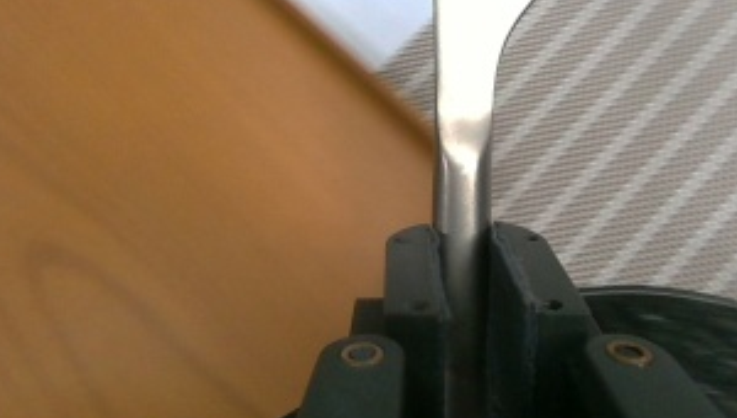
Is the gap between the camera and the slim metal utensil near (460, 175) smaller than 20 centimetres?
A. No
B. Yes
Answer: B.
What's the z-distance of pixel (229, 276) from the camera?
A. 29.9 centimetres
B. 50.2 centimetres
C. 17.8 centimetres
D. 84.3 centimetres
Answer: C.
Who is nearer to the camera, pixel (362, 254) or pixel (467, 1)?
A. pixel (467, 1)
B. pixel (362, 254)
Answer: A.
